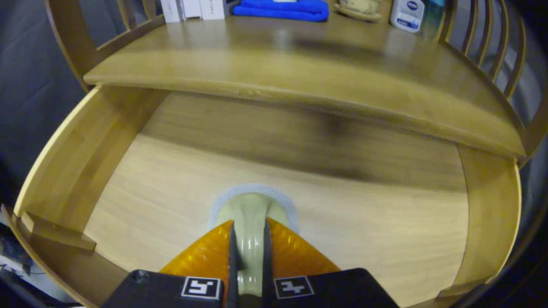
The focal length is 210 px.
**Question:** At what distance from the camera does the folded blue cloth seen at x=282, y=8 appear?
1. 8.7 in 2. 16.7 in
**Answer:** 1.

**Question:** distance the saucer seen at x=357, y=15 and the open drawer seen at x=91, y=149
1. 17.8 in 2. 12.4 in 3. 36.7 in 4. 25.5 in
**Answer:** 1.

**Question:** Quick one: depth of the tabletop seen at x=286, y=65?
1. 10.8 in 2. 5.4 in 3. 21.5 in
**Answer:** 2.

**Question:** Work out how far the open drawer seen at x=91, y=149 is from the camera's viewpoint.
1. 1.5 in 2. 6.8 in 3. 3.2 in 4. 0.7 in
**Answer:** 2.

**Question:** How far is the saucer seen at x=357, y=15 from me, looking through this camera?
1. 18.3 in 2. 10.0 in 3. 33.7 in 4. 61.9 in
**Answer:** 2.

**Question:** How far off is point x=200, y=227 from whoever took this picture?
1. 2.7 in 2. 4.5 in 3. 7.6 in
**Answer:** 3.

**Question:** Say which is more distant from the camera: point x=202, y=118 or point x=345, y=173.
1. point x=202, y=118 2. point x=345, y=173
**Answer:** 1.

